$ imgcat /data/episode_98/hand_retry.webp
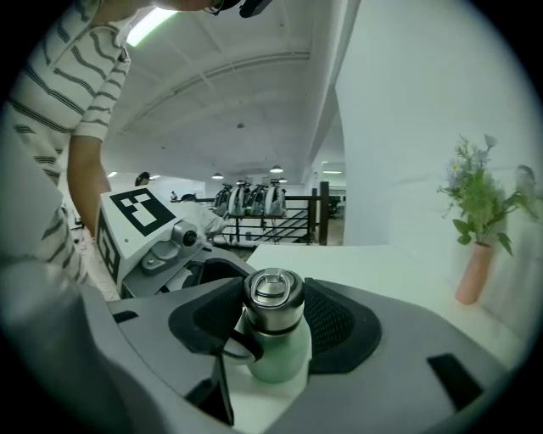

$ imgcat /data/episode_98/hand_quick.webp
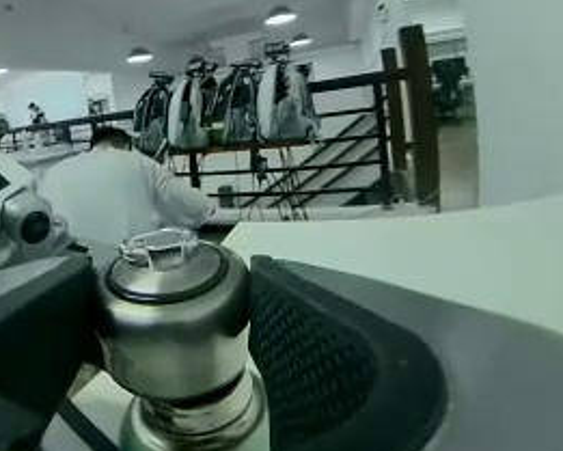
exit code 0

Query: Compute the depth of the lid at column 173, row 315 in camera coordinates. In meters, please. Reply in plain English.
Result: It's 0.091 m away.
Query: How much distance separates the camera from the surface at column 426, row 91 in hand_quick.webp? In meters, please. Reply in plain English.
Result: That's 2.052 m.
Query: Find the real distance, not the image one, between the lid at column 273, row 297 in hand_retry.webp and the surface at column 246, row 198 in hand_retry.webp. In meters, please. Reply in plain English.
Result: Roughly 1.732 m.
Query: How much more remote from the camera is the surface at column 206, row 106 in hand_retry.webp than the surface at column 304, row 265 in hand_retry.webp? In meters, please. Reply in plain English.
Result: The surface at column 206, row 106 in hand_retry.webp is farther by 1.869 m.
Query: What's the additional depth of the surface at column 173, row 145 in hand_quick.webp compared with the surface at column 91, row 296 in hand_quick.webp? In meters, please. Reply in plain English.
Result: Close to 1.614 m.
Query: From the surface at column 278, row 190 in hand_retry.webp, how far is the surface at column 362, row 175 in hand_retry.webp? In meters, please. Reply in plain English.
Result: About 1.166 m apart.
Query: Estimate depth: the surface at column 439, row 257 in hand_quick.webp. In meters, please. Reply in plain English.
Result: Roughly 0.431 m.
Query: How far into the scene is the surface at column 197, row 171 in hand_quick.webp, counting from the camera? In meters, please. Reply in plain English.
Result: The depth is 2.376 m.
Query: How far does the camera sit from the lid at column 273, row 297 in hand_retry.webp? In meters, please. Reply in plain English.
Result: It's roughly 0.081 m from the lens.
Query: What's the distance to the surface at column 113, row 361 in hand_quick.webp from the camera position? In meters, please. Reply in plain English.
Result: That's 0.097 m.
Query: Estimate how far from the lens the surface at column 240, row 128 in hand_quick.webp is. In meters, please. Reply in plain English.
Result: Estimated at 1.637 m.
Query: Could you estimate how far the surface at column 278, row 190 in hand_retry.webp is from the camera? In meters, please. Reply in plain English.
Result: The surface at column 278, row 190 in hand_retry.webp sits about 1.757 m away.
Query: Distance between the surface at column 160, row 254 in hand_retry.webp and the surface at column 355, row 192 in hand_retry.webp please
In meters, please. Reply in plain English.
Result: About 1.035 m, straight-line.
